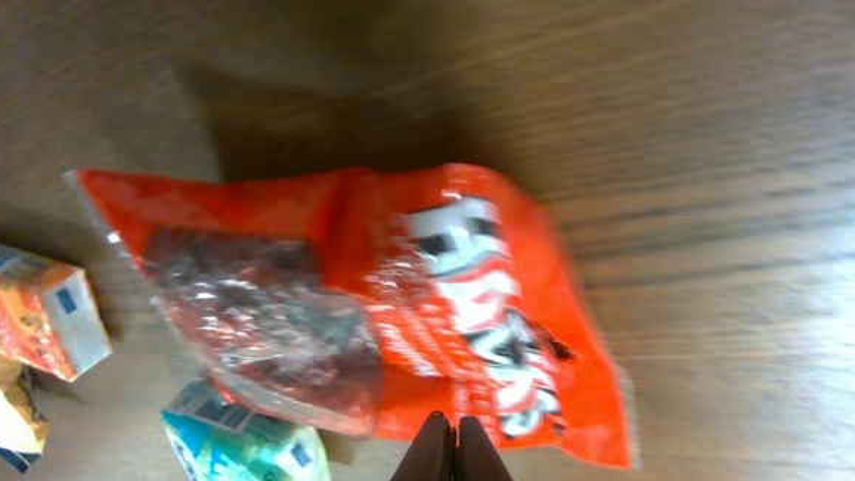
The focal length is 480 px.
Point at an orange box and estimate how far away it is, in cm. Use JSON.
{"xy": [43, 326], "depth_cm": 21.3}
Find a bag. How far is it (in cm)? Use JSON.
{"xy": [368, 288], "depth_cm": 12.2}
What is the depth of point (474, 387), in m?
0.14
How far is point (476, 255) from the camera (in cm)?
10.9
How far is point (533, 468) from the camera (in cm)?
18.8
